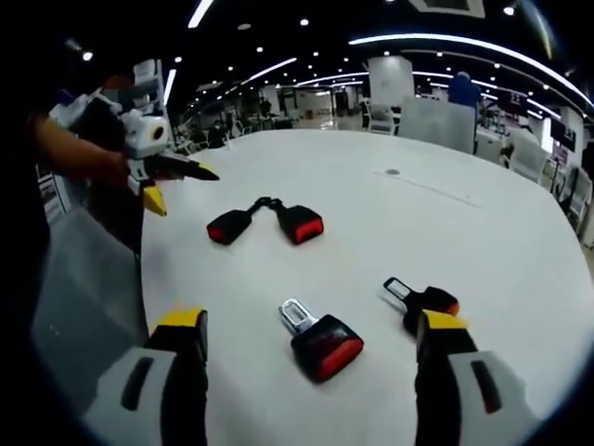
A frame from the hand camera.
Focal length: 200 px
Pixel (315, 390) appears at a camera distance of 4.8 inches.
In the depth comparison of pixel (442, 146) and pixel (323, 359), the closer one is pixel (323, 359).
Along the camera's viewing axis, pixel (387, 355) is 5.5 inches out.
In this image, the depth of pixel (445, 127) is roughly 28.6 inches.
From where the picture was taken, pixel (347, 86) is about 186.1 inches away.
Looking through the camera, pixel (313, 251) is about 10.6 inches away.
